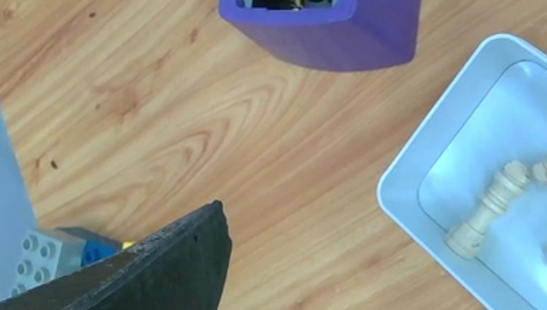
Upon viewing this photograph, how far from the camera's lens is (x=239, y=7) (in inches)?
12.69

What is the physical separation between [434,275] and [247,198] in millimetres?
127

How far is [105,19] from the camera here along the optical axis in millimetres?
466

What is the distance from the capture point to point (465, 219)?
295 millimetres

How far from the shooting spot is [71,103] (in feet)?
1.568

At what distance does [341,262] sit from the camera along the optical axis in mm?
351

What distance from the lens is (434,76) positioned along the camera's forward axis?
32.9 cm

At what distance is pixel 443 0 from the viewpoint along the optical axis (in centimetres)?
32.9

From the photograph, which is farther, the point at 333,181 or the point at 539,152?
the point at 333,181

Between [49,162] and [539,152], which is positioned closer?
[539,152]

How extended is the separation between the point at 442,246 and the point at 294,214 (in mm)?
106

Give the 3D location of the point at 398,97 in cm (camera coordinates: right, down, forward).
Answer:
(7.0, -3.2, 34.0)

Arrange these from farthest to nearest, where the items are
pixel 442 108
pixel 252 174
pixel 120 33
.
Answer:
pixel 120 33 > pixel 252 174 > pixel 442 108

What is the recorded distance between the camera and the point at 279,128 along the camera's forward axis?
1.250ft

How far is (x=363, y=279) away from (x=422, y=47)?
0.134 metres

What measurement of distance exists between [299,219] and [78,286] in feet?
0.881

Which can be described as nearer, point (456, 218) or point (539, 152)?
point (539, 152)

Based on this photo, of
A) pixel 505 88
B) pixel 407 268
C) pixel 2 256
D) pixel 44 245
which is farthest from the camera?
pixel 2 256

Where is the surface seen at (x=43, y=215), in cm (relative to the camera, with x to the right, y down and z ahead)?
(-16.0, 4.3, 48.3)

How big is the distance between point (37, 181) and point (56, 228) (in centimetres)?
6.3

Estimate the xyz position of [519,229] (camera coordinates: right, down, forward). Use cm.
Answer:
(12.4, 3.8, 29.5)

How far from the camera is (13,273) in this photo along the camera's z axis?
0.501 metres

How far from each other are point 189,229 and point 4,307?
0.041m
